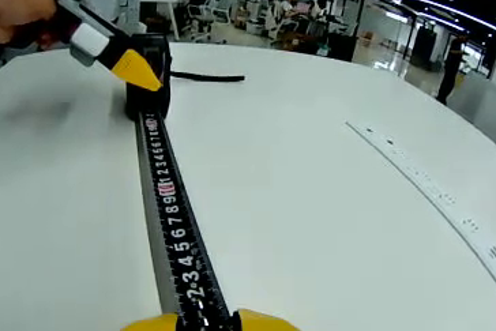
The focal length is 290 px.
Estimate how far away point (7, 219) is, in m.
0.166
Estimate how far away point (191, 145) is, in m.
0.268
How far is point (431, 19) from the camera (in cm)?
416.0
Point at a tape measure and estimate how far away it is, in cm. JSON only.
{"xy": [190, 293], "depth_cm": 12.5}
